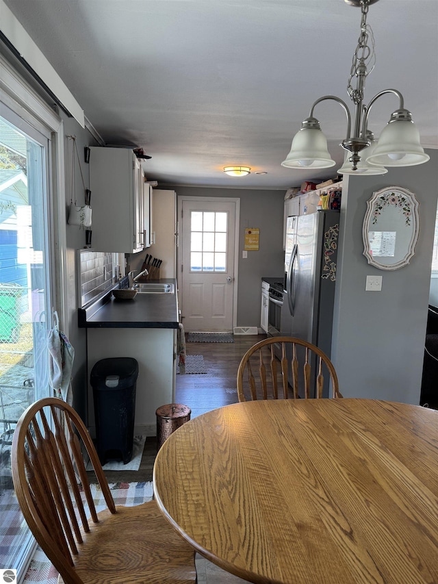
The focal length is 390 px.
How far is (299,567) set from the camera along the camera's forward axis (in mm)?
762

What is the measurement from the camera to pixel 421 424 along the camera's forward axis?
142 centimetres

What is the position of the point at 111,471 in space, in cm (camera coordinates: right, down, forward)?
(-67, 112, 242)

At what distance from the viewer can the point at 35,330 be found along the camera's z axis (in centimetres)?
191

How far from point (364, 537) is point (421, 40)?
1712mm

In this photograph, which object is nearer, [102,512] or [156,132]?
[102,512]

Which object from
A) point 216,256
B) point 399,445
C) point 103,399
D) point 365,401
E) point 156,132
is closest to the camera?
point 399,445

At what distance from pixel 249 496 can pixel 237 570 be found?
22cm

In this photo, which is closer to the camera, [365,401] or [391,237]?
[365,401]

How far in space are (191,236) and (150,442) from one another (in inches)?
143

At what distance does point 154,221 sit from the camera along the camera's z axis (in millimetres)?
5305

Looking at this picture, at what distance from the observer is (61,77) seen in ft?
6.27

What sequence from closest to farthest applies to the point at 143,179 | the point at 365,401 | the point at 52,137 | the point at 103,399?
the point at 365,401 → the point at 52,137 → the point at 103,399 → the point at 143,179

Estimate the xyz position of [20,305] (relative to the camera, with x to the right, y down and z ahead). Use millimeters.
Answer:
(-855, 59, 1675)

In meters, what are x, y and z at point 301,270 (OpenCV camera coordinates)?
(0.75, -0.19, 3.54)

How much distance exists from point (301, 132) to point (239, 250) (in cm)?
460

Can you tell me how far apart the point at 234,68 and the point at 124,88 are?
2.11 ft

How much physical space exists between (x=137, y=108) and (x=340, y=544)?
2.40 m

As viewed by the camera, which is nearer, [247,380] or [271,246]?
[247,380]

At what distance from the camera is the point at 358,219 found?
10.1 ft

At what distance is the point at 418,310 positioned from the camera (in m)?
3.21

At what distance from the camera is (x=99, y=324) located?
258cm

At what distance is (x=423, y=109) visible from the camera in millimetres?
2311
